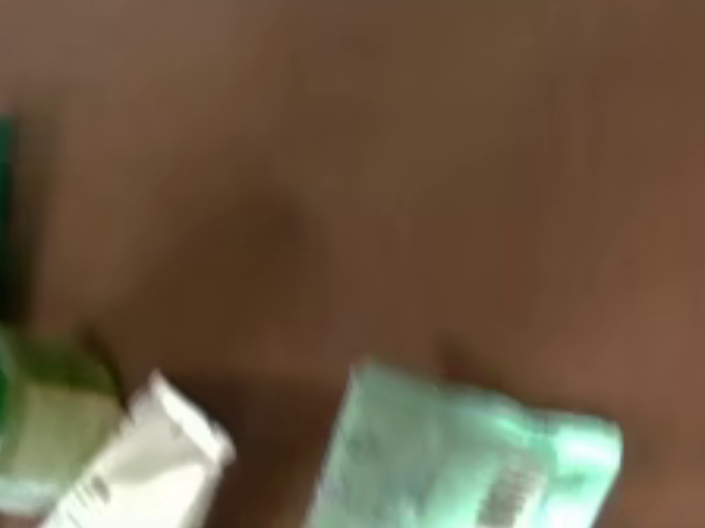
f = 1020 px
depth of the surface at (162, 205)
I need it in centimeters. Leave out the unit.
41.5
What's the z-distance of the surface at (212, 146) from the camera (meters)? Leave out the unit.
0.413
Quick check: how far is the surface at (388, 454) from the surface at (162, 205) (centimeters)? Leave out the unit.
16.9
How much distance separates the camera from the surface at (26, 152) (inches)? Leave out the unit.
18.6
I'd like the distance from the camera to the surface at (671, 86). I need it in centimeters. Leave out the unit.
32.1
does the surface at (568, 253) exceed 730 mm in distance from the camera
No.
